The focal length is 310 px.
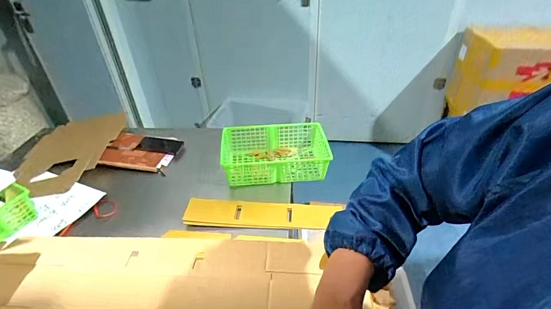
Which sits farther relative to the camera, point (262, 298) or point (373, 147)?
point (373, 147)

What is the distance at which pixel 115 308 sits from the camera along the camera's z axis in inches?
22.19

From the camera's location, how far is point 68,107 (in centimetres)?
214.8

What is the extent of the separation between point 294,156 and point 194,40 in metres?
0.968

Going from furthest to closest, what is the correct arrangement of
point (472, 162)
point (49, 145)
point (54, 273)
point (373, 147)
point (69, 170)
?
point (373, 147)
point (49, 145)
point (69, 170)
point (54, 273)
point (472, 162)

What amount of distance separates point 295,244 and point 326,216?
0.198 meters

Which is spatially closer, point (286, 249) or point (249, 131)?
point (286, 249)

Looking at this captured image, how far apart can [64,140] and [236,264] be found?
0.921 metres

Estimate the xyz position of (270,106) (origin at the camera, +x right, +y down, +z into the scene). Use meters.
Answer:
(-0.039, -0.355, 2.262)

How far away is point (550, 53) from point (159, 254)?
71.56 inches

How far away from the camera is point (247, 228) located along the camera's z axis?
808 mm

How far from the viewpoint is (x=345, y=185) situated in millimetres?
2175

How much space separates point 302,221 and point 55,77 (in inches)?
79.70

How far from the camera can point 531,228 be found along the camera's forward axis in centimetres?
22.3

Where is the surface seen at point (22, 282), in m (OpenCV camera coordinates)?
(-0.504, 0.255, 0.611)

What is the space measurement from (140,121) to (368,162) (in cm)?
162.5

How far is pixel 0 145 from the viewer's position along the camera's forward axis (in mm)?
1936

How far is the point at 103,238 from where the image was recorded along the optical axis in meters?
0.682

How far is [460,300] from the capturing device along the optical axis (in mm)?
248

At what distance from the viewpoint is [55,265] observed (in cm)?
63.8

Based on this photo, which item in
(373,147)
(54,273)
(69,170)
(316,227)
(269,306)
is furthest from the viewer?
(373,147)

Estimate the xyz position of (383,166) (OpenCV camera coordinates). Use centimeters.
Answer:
(14.9, 1.7, 42.5)

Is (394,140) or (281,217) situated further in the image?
(394,140)
